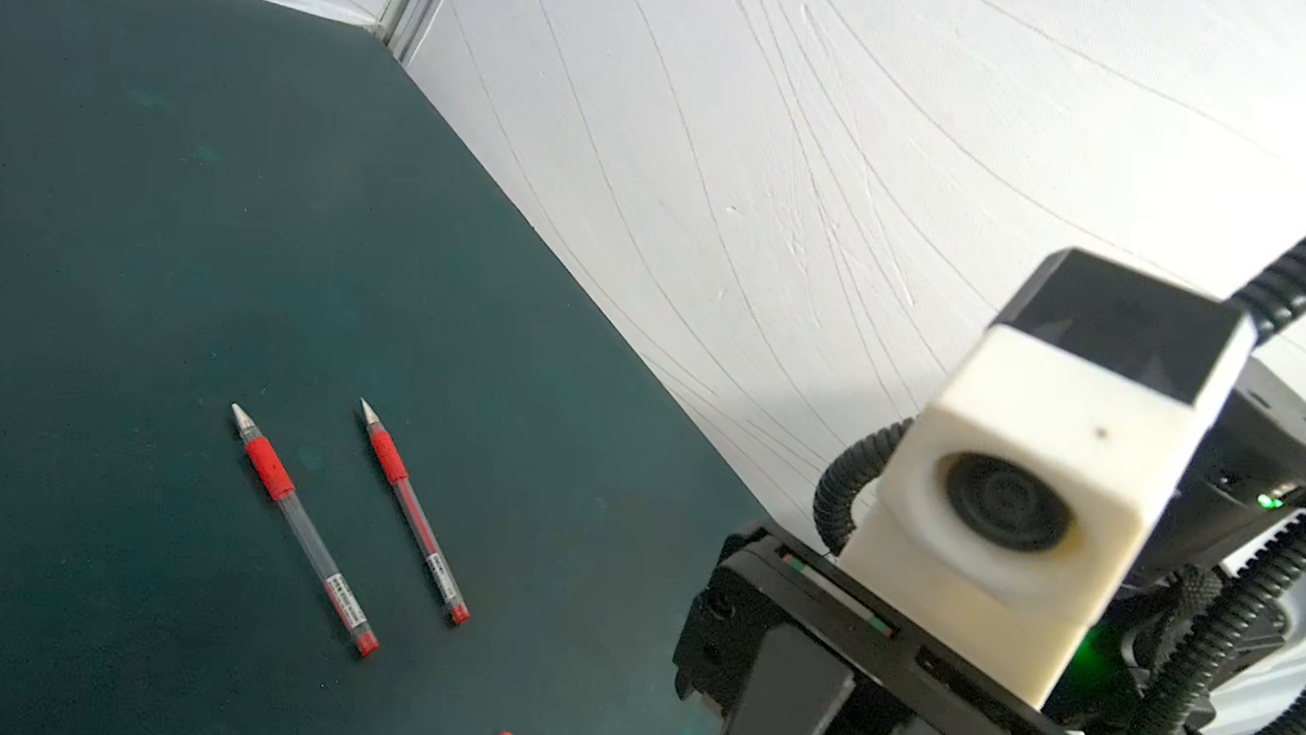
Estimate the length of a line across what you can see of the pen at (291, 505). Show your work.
True size ≈ 13.5 cm
Endpoints: (233, 404), (374, 650)
Size in the image = √((374 − 233)² + (650 − 404)²) = 284 px
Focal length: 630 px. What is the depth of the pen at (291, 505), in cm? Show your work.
Distance = focal length × true size ÷ size in the image = 630 × 13.5 ÷ 284 = 29.9 cm
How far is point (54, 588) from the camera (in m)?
0.230
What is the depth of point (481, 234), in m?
0.580
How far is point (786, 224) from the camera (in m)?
0.625
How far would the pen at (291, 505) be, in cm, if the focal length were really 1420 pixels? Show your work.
Distance = focal length × true size ÷ size in the image = 1420 × 13.5 ÷ 284 = 67.5 cm
